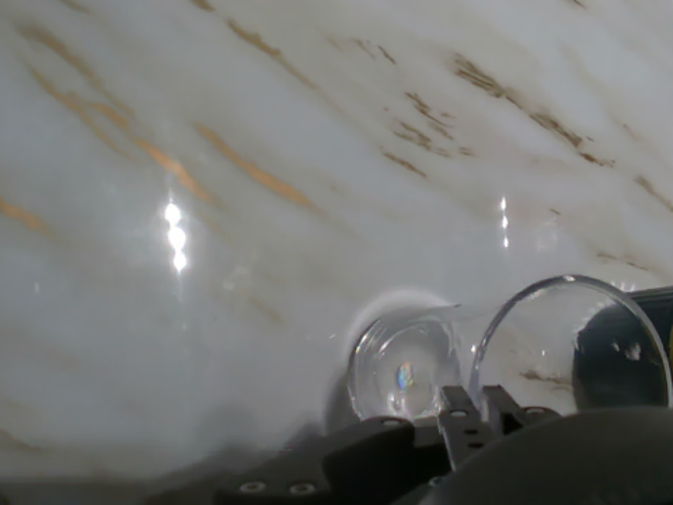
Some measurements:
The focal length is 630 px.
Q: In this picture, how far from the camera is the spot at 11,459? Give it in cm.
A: Around 27.7 centimetres
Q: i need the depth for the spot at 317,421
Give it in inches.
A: Around 12.7 inches
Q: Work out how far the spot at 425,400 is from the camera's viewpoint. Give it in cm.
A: Around 32.5 centimetres
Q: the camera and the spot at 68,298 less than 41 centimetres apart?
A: Yep
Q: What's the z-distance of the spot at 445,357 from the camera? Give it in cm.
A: Around 33.4 centimetres
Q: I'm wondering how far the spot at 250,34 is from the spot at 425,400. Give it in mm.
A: Around 212 millimetres
